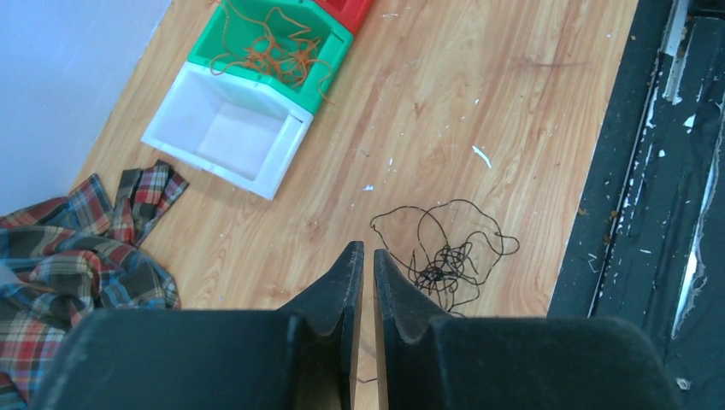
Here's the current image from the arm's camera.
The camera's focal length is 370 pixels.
how far is the green bin at (342, 43) in front of gripper along the direction its pointing
Roughly is fine. Reply in plain English. -> Projected onto the approach axis, the distance from the fingertips to the green bin at (342, 43) comes to 15 inches.
State whether the green bin at (342, 43) appears left or right of the gripper. Reply in plain English. -> The side of the gripper that the green bin at (342, 43) is on is the left.
